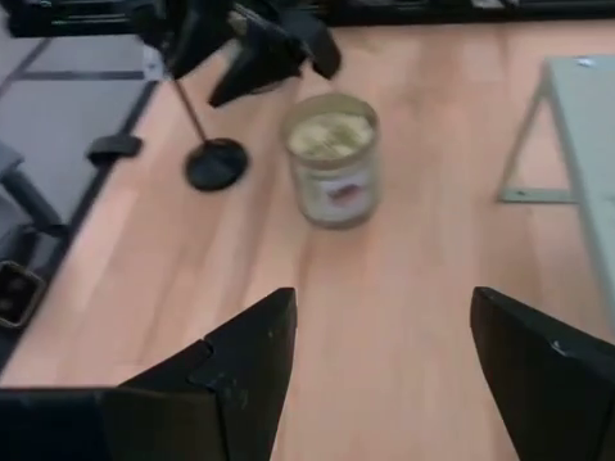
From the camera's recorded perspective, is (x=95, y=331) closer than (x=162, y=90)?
Yes

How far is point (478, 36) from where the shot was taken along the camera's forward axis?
1.640 ft

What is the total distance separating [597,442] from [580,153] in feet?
0.64

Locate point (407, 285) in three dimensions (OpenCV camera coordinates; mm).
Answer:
(81, 45, 331)

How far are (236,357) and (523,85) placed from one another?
0.48 metres

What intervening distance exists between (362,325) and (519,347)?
24.7 cm

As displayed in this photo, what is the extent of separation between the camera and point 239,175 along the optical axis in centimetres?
42.8

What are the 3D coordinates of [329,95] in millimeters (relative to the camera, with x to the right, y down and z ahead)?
(19, -113, 348)

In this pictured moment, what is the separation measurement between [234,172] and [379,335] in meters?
0.22

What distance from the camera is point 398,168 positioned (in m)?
0.40

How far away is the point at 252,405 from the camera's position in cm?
7.4

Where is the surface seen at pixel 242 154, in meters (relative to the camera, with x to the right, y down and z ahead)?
(-0.067, -0.079, 0.442)

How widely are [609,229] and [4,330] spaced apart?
1.420 ft

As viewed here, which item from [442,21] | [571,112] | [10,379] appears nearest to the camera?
[571,112]

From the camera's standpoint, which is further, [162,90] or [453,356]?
[162,90]

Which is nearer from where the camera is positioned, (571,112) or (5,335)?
(571,112)

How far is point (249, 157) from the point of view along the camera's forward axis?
1.452 ft

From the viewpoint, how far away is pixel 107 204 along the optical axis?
0.44m

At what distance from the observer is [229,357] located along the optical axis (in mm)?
69

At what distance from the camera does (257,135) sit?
460mm

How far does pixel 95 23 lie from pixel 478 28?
54.2 cm

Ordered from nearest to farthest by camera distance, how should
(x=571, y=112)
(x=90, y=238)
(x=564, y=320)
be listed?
(x=571, y=112)
(x=564, y=320)
(x=90, y=238)

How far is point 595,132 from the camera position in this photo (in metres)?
0.21
